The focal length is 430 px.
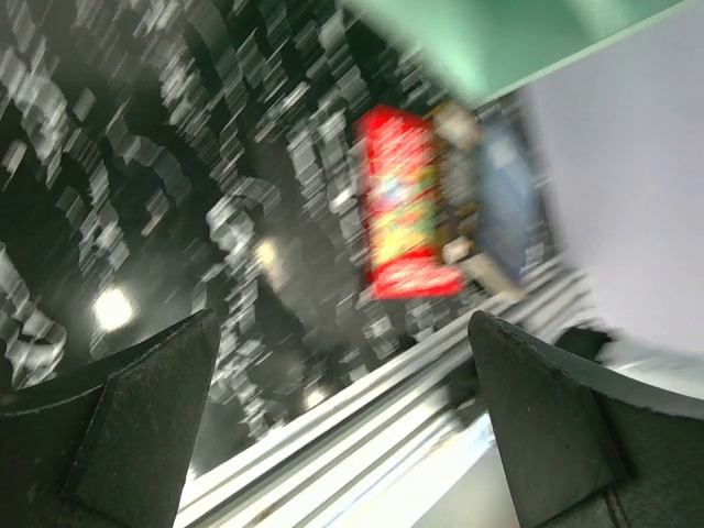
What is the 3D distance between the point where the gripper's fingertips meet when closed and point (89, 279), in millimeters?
234

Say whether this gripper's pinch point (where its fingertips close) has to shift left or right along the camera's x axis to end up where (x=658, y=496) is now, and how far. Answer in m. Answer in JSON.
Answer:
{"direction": "right", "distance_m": 0.048}

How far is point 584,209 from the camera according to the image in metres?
0.712

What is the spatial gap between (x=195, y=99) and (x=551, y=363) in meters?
0.352

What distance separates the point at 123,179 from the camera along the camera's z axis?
0.315 metres

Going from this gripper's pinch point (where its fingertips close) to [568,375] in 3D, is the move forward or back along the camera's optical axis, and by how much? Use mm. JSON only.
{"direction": "back", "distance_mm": 59}

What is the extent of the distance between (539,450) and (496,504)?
1.765ft

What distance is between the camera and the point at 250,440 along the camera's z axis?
35.6 cm

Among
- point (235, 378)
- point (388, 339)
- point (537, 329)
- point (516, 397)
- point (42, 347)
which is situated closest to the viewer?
point (516, 397)

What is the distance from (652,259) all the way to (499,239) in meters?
0.306

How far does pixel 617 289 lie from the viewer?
71.8 centimetres

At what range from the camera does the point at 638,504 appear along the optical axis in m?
0.068

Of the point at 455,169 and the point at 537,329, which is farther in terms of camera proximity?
the point at 537,329

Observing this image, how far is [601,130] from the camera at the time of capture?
25.95 inches

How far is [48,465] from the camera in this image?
6.4cm

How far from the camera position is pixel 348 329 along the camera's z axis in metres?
0.430

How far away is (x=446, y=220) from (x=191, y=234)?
0.894 ft

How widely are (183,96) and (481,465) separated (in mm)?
527

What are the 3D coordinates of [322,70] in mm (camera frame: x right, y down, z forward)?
(-32, -204, 442)

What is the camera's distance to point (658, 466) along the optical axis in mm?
62

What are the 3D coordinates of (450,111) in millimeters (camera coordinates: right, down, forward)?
(117, -189, 517)

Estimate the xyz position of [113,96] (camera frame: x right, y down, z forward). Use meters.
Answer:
(-0.179, -0.128, 0.316)

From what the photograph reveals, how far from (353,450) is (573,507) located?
14.29 inches

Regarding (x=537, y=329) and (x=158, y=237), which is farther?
(x=537, y=329)

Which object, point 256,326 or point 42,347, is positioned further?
point 256,326

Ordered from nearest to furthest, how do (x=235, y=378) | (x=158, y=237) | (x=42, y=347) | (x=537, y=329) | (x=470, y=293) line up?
(x=42, y=347) < (x=158, y=237) < (x=235, y=378) < (x=470, y=293) < (x=537, y=329)

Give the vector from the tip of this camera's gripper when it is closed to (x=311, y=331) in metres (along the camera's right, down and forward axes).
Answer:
(-0.037, 0.041, 0.255)
